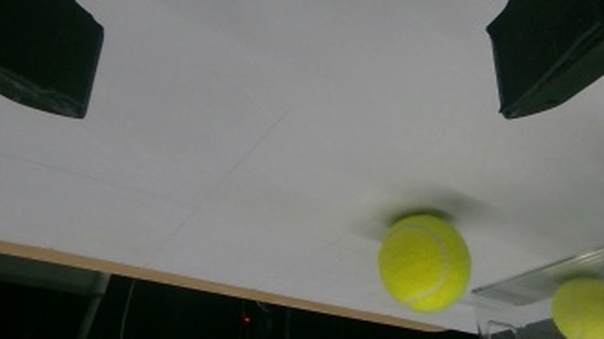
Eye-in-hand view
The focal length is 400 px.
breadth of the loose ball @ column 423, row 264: 2.4 inches
